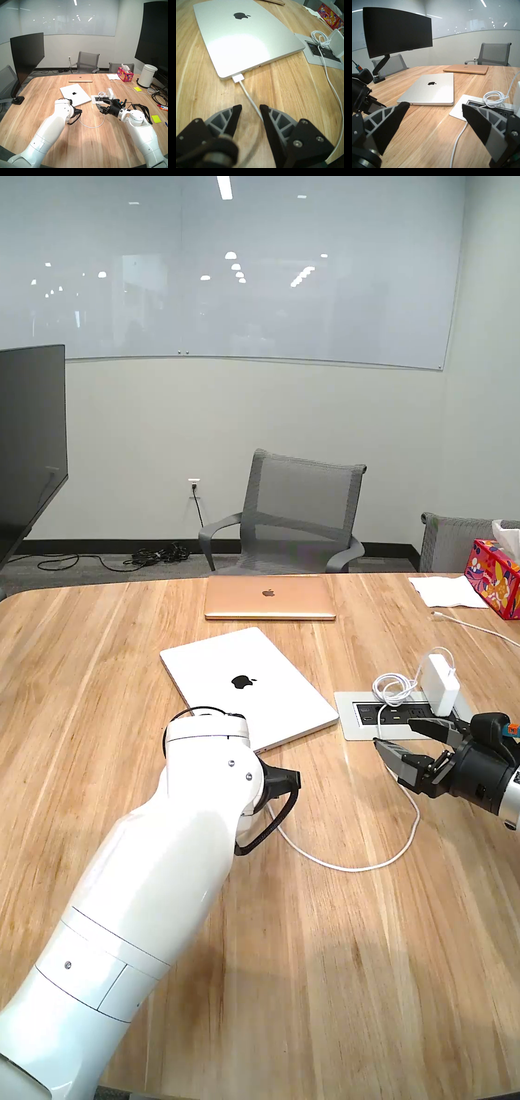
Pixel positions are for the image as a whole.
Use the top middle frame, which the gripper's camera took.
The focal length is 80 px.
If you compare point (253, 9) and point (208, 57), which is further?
point (253, 9)

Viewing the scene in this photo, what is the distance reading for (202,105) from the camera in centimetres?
11.2

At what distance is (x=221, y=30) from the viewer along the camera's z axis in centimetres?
15.9

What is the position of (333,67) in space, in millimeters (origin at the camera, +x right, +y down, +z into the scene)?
(241, -53, 248)

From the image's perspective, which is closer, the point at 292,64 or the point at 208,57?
the point at 208,57

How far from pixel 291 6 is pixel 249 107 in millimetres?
583

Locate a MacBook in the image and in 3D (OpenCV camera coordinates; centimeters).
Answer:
(237, 40), at (-4.3, -8.6, 15.7)

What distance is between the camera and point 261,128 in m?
0.123

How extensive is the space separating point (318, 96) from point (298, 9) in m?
0.529

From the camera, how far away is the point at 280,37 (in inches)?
7.75

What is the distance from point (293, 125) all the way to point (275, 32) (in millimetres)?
209

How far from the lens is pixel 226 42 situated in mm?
148

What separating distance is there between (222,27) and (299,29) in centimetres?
26.6

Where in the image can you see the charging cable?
(249, 95)

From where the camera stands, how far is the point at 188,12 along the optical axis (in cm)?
18.5

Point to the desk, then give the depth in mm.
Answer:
(290, 94), 162 mm

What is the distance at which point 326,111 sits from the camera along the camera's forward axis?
17.0 centimetres

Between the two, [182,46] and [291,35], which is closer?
[182,46]

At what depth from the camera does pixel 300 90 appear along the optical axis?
172mm

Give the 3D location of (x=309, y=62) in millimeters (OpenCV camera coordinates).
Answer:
(132, -56, 216)
